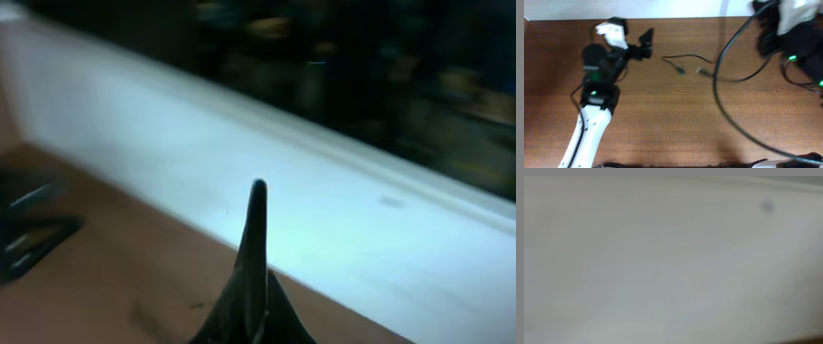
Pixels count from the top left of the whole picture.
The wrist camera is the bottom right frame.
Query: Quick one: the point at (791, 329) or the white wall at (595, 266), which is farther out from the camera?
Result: The point at (791, 329)
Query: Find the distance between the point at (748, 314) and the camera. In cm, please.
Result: Around 68.2 cm
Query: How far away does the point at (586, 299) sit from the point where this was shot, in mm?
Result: Around 489 mm
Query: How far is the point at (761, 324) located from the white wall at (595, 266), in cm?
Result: Around 41.7 cm
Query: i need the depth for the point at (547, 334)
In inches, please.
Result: Around 19.1 in
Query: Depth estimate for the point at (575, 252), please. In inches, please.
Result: Around 17.5 in
